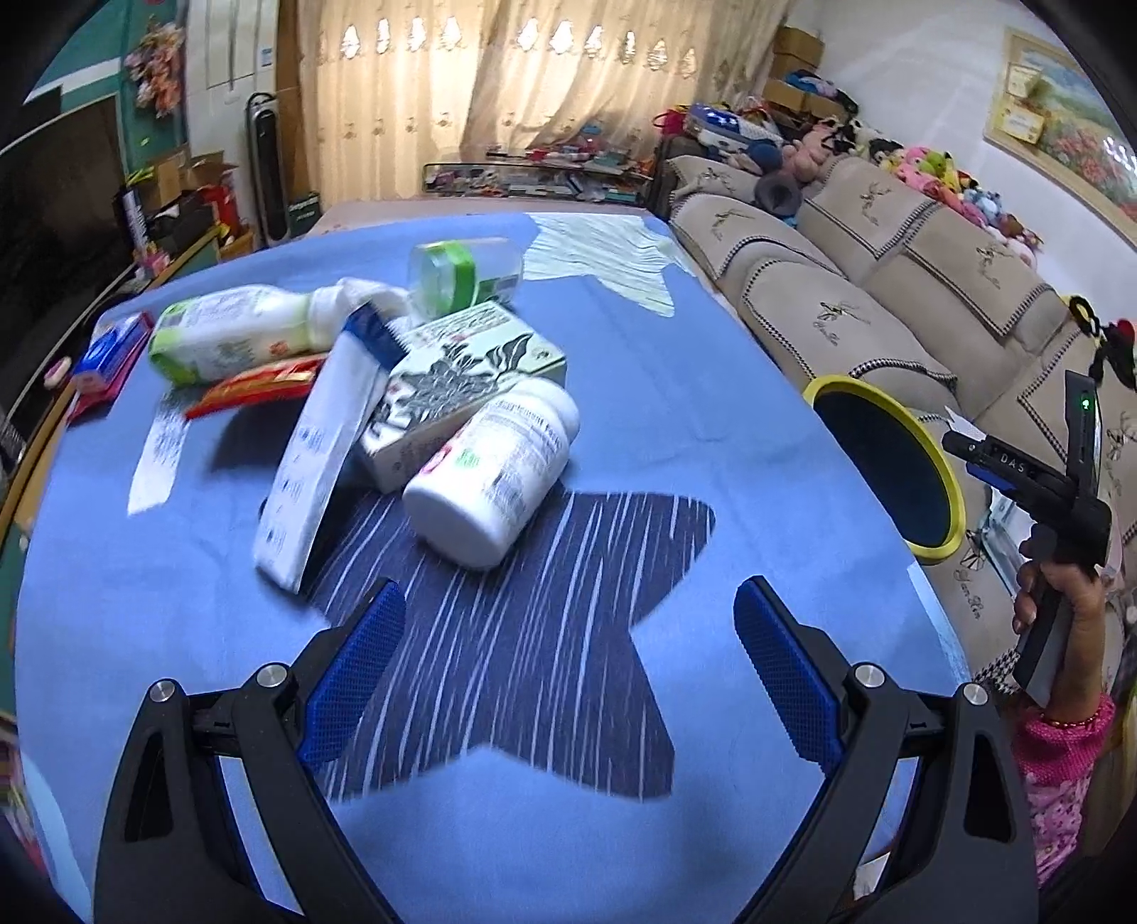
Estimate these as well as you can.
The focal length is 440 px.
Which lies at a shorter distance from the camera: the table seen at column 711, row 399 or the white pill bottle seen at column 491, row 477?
The white pill bottle.
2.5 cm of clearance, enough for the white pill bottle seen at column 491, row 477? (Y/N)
N.
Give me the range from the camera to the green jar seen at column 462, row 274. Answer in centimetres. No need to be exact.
Approx. 25 cm.
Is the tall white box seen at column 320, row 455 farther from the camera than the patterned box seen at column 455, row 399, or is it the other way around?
The patterned box.
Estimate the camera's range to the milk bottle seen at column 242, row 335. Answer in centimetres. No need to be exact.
Approx. 20 cm.
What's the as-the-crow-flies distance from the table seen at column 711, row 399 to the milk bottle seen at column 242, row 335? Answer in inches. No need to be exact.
Approx. 12 in.
